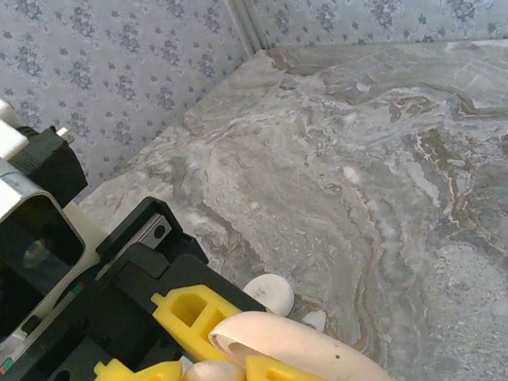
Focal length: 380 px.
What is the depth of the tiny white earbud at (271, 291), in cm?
34.8
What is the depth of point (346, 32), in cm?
63.5
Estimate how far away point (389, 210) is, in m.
0.35
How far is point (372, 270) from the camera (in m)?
0.32
